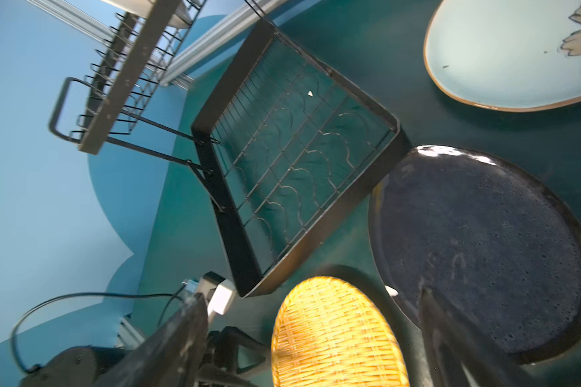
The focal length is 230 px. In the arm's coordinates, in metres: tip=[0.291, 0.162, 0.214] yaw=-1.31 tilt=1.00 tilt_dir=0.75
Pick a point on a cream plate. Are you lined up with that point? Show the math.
Cream plate: at (526, 51)
Going straight down, the gripper lands at: (412, 280)
Offset right in the image: about 0.146 m
Offset up in the image: about 0.207 m
Image right, in the arm's axes = (cos(yaw), sin(yaw)) = (cos(-1.31), sin(-1.31)) = (0.258, -0.966)
Image up, in the arm's axes = (-sin(yaw), cos(yaw)) = (0.966, 0.258)
Move = offset right * image right + offset up * image up = 0.146 * (0.258, -0.966) + 0.207 * (0.966, 0.258) = (0.238, -0.088) m
Target = tip + move = (0.291, 0.162) + (0.238, -0.088) = (0.529, 0.074) m
Distance to move = sqrt(0.238^2 + (-0.088)^2) = 0.254 m
Lined up (within 0.02 m)? 0.254 >= 0.02, so no
